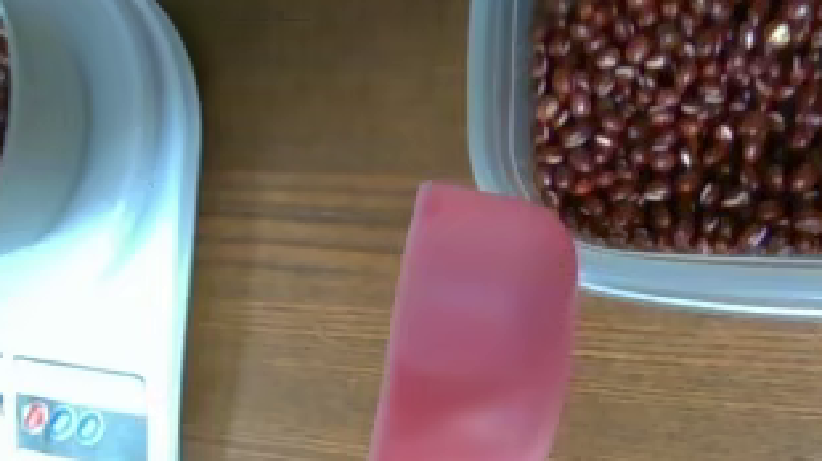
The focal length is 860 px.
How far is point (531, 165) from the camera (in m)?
0.23
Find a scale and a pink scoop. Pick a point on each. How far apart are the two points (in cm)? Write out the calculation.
Scale: at (33, 340), depth ≈ 34.2 cm
Pink scoop: at (486, 290), depth ≈ 12.1 cm
Gap across the image ≈ 15.6 cm
Depth gap = 34.2 - 12.1 = 22.1 cm
Total distance = √(gap across the image² + depth gap²) = √(15.6² + 22.1²) = 27.1 cm
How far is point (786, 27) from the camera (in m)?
0.22
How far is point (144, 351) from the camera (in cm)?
32.1
